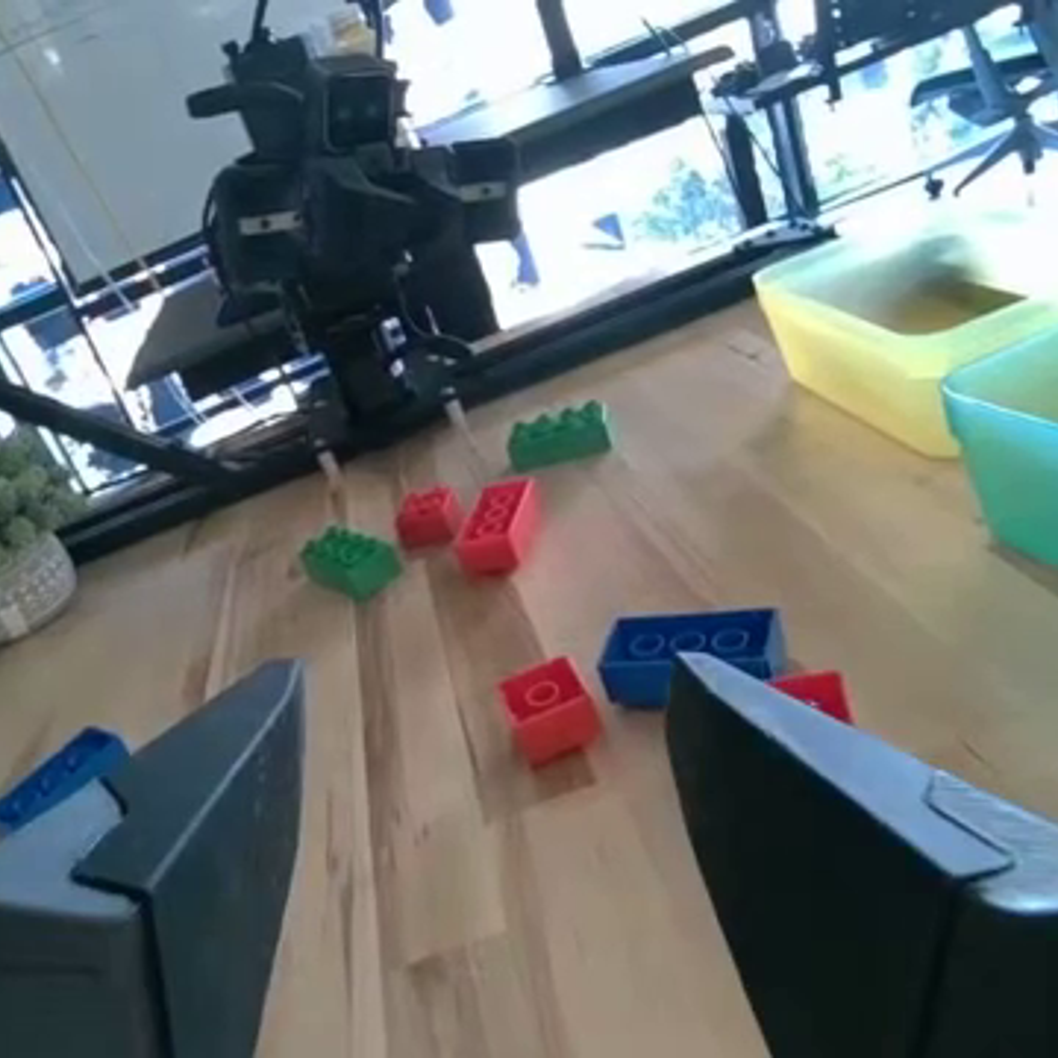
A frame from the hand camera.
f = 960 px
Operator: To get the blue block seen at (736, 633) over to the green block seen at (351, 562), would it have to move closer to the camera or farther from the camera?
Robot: Farther.
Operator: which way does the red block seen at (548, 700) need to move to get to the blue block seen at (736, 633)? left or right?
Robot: Right.
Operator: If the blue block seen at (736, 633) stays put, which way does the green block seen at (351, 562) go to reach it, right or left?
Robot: Right.
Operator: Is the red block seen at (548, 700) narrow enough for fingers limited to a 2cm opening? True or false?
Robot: False.
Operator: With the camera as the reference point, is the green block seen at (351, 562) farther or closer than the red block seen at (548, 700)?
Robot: Farther.
